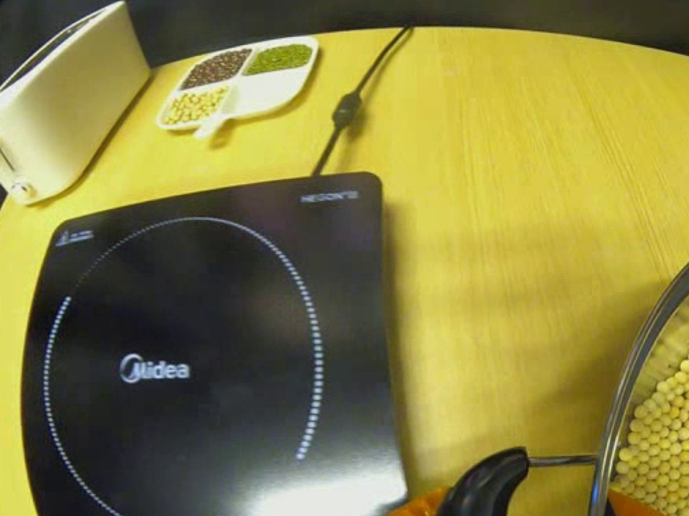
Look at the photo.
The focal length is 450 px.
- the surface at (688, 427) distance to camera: 5.2 inches
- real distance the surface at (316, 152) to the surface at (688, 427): 13.4 inches
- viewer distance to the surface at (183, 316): 9.4 inches
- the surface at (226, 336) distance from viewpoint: 9.0 inches
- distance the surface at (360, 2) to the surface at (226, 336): 16.0 inches
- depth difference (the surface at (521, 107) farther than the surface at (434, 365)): 4.2 inches
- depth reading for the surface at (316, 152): 14.2 inches
